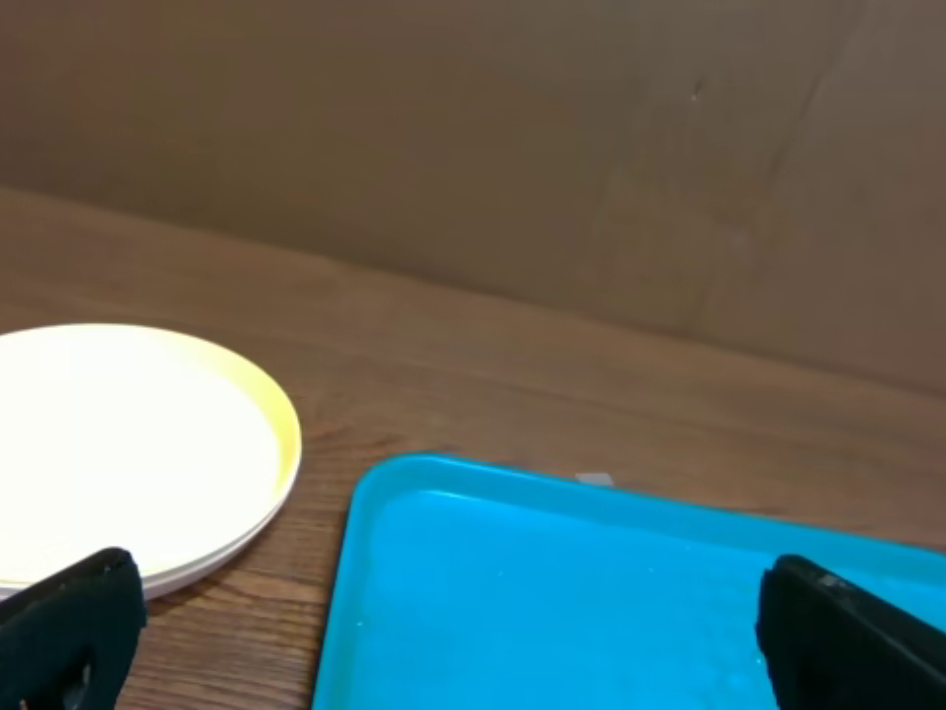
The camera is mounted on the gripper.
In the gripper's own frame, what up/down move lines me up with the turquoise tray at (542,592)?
6.9 in down

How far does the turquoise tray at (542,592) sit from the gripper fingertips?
about 9.7 in

